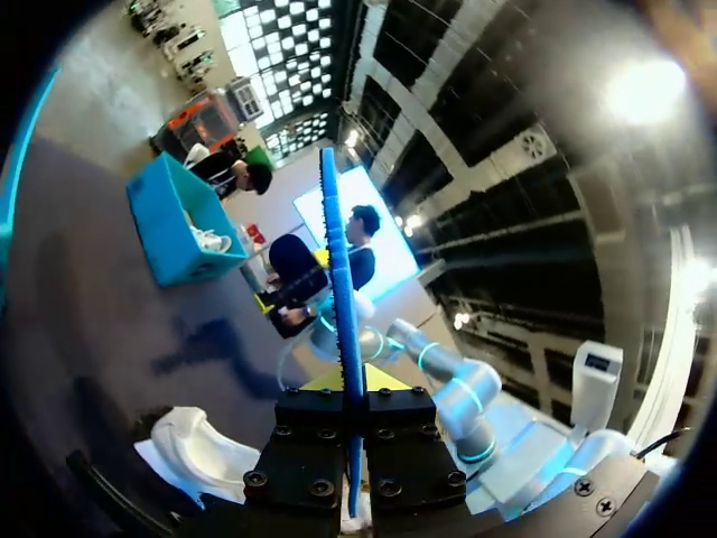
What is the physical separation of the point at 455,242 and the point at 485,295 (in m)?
1.625

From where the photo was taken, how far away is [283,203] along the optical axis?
7.490 ft

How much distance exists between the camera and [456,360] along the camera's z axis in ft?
1.873

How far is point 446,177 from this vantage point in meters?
4.752

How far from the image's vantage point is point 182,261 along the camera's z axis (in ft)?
1.286

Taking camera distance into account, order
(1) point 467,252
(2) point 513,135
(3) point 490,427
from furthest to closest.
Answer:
(1) point 467,252, (2) point 513,135, (3) point 490,427

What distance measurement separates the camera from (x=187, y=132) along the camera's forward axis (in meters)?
1.960

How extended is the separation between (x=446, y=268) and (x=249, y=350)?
6.599 m

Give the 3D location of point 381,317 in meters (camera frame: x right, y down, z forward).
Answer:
(0.244, 0.423, 2.277)

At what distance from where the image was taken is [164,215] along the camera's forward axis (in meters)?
0.377

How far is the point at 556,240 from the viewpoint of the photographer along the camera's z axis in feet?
10.171

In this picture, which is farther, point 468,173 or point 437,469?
point 468,173

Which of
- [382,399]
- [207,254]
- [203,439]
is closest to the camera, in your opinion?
[382,399]

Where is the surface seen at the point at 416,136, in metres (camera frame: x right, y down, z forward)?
(1.401, -3.239, 4.767)

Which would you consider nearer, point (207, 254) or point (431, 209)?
point (207, 254)

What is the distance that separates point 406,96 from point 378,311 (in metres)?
4.640

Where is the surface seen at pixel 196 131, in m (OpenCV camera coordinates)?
(-1.967, -1.755, 2.026)

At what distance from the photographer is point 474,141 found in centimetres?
357.4

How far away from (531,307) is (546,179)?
9.411ft

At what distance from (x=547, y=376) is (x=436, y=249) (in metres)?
4.931

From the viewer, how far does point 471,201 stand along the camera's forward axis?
15.113 ft

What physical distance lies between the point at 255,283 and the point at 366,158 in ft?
21.760

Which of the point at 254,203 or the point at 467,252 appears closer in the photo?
the point at 254,203
